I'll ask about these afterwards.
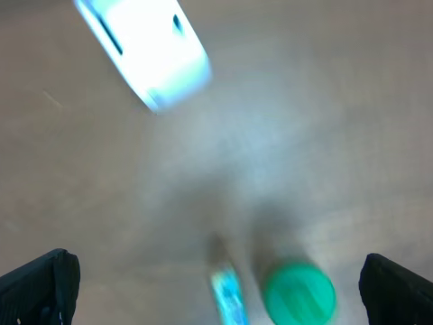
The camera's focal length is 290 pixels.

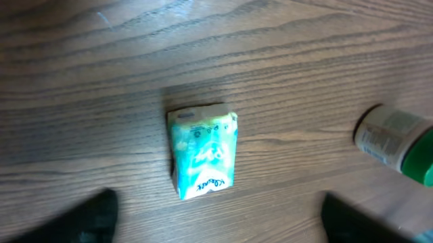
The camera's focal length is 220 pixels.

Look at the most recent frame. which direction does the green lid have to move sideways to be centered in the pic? left
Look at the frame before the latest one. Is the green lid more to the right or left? right
